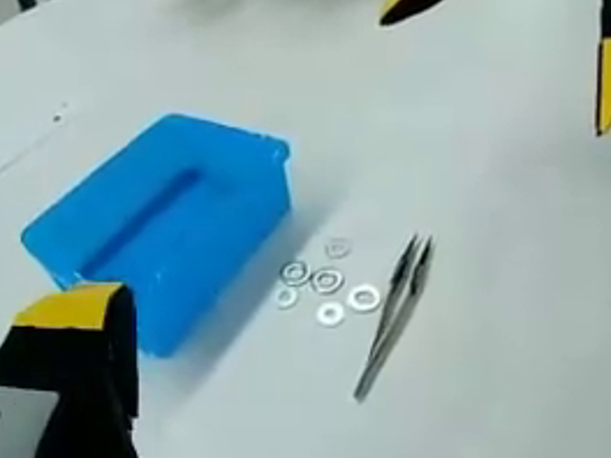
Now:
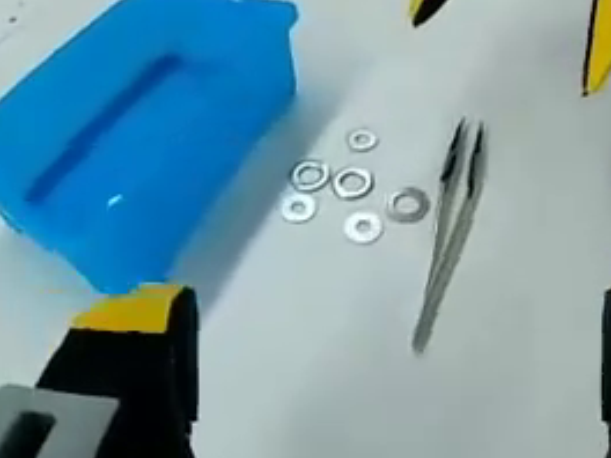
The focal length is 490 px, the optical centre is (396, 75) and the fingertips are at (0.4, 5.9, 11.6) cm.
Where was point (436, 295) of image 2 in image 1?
[375, 368]
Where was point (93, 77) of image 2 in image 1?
[133, 185]
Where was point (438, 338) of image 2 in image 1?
[373, 397]
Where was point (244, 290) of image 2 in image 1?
[241, 353]
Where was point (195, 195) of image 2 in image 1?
[210, 283]
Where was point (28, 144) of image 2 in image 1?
[83, 232]
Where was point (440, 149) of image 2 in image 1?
[394, 258]
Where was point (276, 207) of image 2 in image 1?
[269, 295]
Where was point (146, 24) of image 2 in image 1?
[174, 146]
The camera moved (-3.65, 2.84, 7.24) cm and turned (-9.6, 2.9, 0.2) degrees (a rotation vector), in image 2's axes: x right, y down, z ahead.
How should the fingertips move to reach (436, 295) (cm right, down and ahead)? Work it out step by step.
In image 1: (375, 368)
Lens distortion: noticeable, but triangulation still works here
Without the rotation = (375, 368) rotated by (9.6, -2.9, -0.2) degrees = (353, 267)
Disparity in x = 353 - 436 = -83 px
Pixels from centre = 353 - 396 = -43 px
Depth = (focal length × move right - pixels from centre × move ahead) / disparity = (490 × (-3.65) - (-43) × 7.24) / (-83) = (-1788.5 - (-311.32)) / (-83) = -1477.18 / (-83) = 17.8 cm
Right of the camera ≈ 1.6 cm
Down from the camera ≈ 8.7 cm
Offset = (right, down, depth) - fingertips = (1.6, 8.7, 17.8) - (0.4, 5.9, 11.6) = (1.2, 2.8, 6.2) cm
Would the fingertips close on that exact spot? no
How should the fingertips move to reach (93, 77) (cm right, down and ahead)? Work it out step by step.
In image 1: (133, 185)
Lens distortion: too large to triangulate
Depth by eye ≈ 24.7 cm
Right of the camera ≈ -17.7 cm
Down from the camera ≈ 0.1 cm
Offset = (right, down, depth) - fingertips = (-17.7, 0.1, 24.7) - (0.4, 5.9, 11.6) = (-18.1, -5.8, 13.1) cm
Would the fingertips close on that exact spot? no
